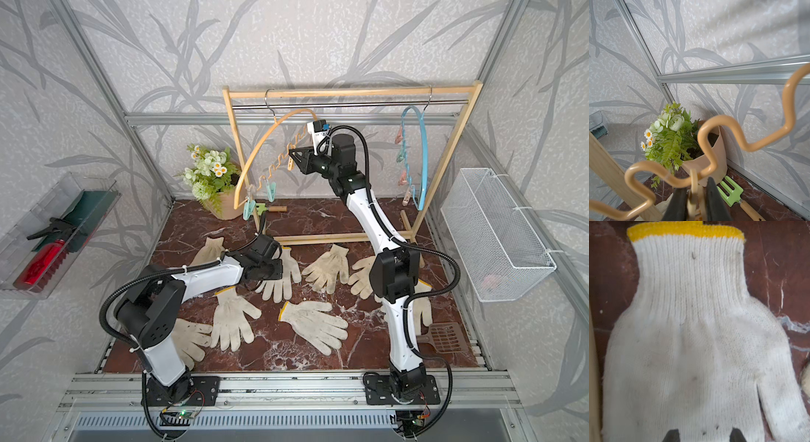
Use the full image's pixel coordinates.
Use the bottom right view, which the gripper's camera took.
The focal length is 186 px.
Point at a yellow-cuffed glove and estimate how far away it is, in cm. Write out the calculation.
Pixel: (695, 347)
Edge pixels: (607, 351), (796, 381)
Apparent size = √((796 − 607)² + (381 − 351)²) = 191 px
Actual size ≈ 13.2 cm
Distance = focal length × actual size / apparent size = 186 × 13.2 / 191 = 12.9 cm
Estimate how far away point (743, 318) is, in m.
0.127
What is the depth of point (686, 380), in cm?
11.7
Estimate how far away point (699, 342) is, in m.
0.121
